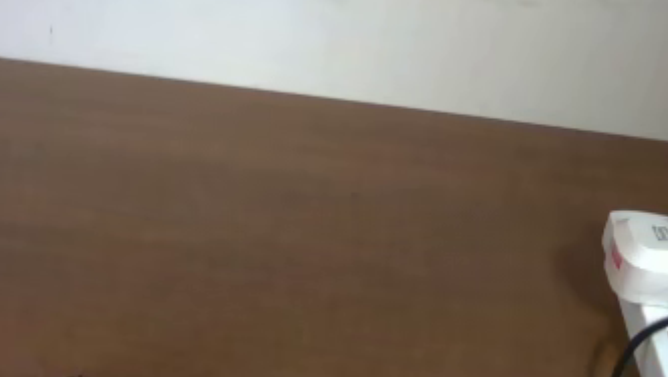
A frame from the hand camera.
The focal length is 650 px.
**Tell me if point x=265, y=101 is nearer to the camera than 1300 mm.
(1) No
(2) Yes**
(2) Yes

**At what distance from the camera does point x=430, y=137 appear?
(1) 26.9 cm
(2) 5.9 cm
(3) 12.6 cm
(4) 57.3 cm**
(4) 57.3 cm

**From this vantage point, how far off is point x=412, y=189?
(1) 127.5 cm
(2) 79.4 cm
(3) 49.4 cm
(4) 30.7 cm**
(3) 49.4 cm

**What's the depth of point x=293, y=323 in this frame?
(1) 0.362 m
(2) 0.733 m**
(1) 0.362 m

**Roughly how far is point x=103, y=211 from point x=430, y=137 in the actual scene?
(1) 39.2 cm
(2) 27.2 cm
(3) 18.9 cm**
(2) 27.2 cm

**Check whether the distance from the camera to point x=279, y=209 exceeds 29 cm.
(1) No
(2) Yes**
(2) Yes

